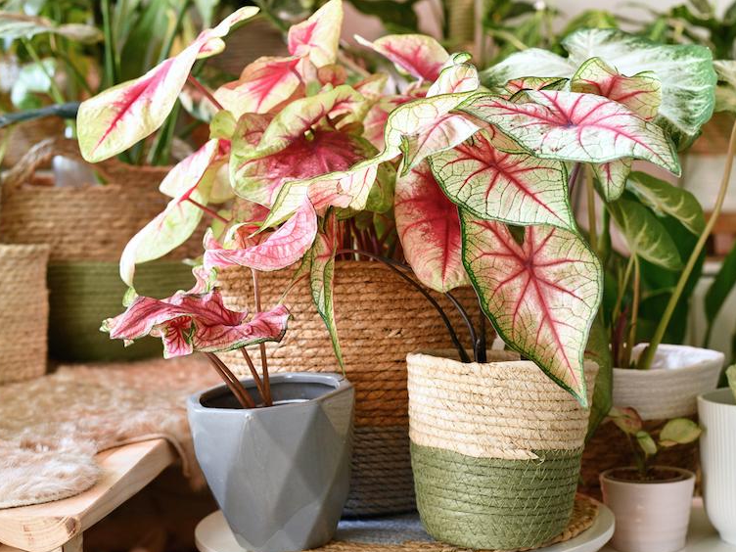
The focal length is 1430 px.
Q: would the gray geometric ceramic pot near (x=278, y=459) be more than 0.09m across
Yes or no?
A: yes
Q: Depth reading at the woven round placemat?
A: It's 1.3m away.
